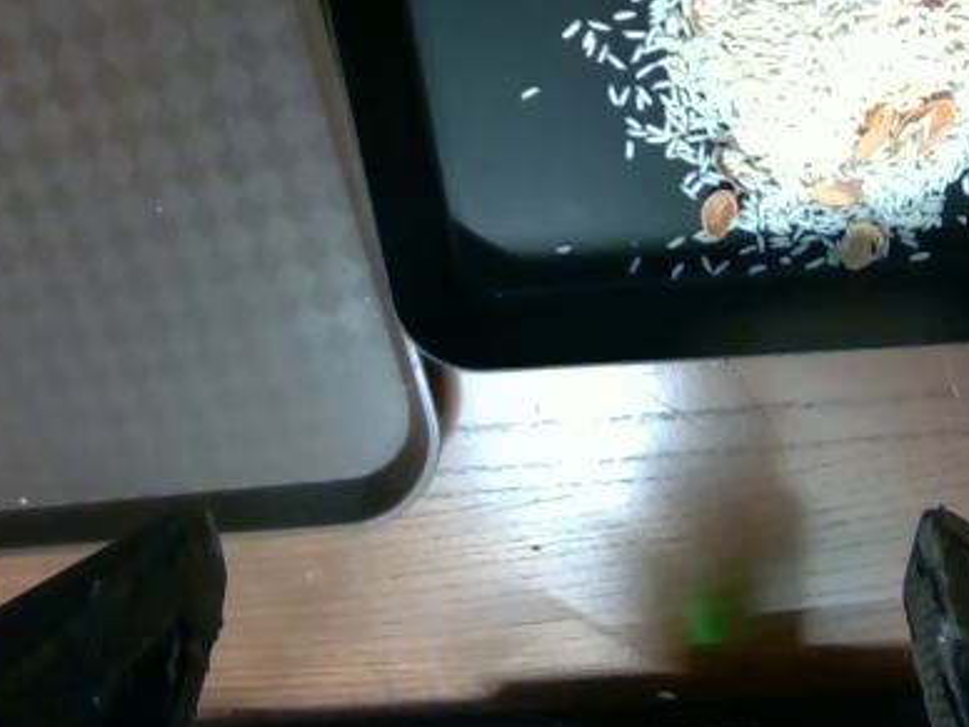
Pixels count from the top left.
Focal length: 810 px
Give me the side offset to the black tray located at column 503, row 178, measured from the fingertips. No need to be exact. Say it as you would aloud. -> Left: two centimetres
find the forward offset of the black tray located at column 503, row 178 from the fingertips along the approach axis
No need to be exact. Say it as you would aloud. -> Eighteen centimetres
